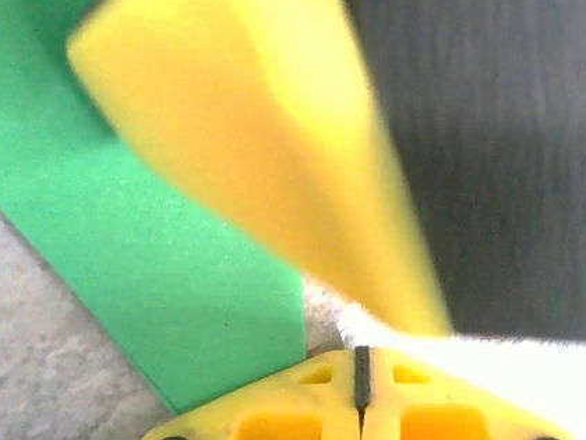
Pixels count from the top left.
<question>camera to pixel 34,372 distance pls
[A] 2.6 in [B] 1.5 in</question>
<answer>A</answer>
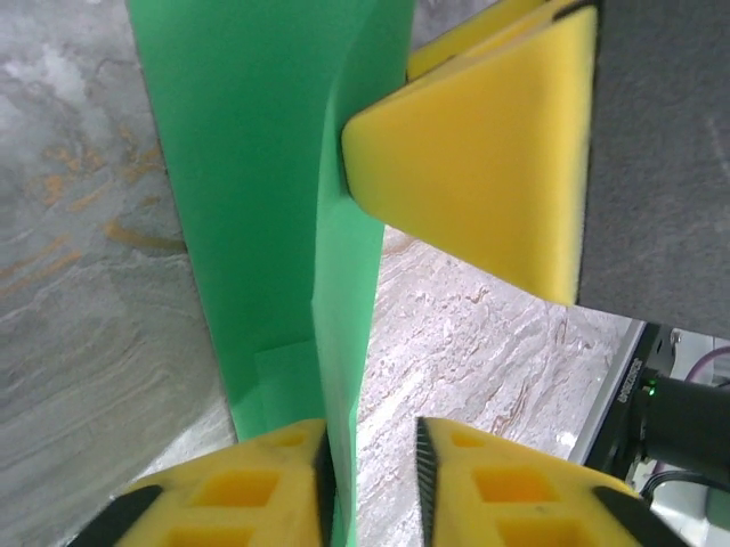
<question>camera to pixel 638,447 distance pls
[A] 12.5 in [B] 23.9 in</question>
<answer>A</answer>
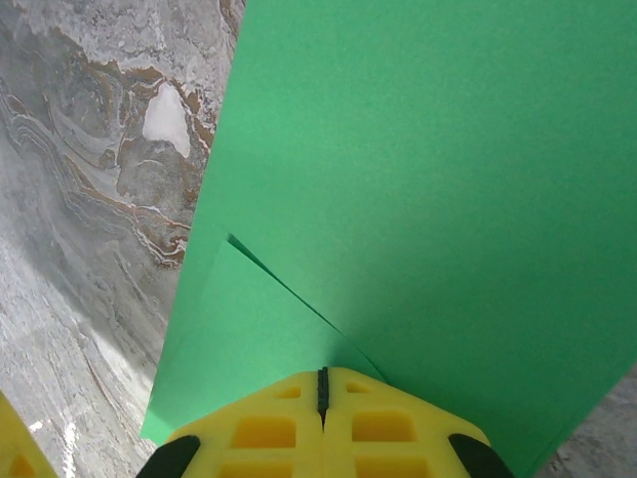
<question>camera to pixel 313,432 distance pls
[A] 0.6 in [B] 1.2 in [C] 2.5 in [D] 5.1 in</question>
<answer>C</answer>
